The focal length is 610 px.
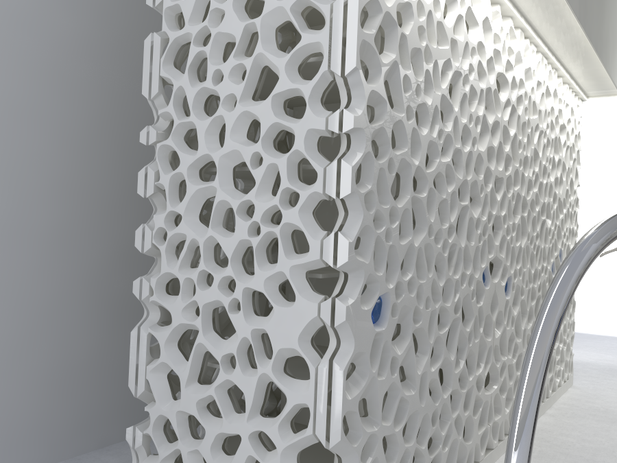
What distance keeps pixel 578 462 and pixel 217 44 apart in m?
3.71

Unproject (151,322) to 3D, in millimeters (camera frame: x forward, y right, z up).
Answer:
(3110, -799, -460)

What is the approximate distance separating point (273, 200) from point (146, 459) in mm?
1494

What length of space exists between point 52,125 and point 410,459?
2.89m

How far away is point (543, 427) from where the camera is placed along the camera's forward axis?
5.06 m

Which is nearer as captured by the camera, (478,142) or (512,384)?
(478,142)

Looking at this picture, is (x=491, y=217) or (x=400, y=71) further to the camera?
(x=491, y=217)

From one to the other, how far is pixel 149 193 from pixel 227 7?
0.98 metres

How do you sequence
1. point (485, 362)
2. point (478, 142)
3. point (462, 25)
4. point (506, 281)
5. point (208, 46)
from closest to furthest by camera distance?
1. point (208, 46)
2. point (462, 25)
3. point (478, 142)
4. point (485, 362)
5. point (506, 281)

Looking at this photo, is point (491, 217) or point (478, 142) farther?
point (491, 217)

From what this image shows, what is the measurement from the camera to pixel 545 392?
18.1ft

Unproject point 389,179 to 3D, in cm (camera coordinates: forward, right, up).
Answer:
(271, 36, 23)

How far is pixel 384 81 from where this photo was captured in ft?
9.37

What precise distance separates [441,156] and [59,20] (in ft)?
8.29

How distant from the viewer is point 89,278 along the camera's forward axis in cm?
410

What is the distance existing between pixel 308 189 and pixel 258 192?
271 mm

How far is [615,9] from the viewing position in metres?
5.75

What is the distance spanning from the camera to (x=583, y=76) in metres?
5.81

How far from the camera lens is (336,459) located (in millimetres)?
2589

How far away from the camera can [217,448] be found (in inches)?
111

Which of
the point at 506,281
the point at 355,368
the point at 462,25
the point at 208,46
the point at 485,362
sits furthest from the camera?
the point at 506,281

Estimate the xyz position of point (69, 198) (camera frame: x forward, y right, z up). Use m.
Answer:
(3.95, -1.54, 0.21)

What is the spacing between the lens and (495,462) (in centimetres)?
423
